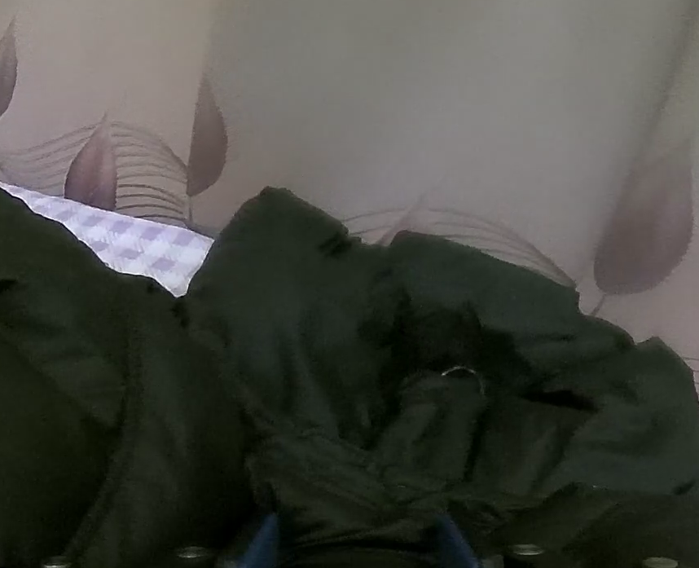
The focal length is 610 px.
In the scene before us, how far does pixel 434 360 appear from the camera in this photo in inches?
9.42

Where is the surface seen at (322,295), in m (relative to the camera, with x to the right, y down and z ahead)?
(-0.010, 0.004, 0.234)

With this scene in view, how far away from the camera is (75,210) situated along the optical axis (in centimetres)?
42.0

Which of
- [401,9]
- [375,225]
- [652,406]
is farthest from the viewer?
[375,225]

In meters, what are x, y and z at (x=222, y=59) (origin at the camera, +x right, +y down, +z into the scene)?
(-0.073, -0.133, 0.335)

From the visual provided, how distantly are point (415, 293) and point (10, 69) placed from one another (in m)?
0.422

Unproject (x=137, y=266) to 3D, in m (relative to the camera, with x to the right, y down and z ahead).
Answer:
(-0.130, -0.014, 0.358)

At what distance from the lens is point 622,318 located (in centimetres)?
30.6

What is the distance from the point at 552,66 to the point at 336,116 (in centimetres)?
12.1

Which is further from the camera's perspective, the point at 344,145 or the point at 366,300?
the point at 344,145

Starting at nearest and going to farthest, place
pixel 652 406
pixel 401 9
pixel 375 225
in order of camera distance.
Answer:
pixel 652 406, pixel 401 9, pixel 375 225

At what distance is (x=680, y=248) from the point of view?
0.280 m

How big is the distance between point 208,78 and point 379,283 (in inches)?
7.28

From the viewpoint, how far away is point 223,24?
0.324 metres

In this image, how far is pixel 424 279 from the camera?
248mm

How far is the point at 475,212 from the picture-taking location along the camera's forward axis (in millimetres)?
333

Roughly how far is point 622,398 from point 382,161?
18.8 cm

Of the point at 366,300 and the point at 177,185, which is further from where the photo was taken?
the point at 177,185

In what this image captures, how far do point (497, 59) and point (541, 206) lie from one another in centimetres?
8.3

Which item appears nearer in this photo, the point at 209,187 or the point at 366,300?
the point at 366,300

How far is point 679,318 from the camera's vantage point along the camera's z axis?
29.2 cm

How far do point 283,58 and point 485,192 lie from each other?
0.134 meters

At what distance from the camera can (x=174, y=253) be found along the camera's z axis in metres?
0.378
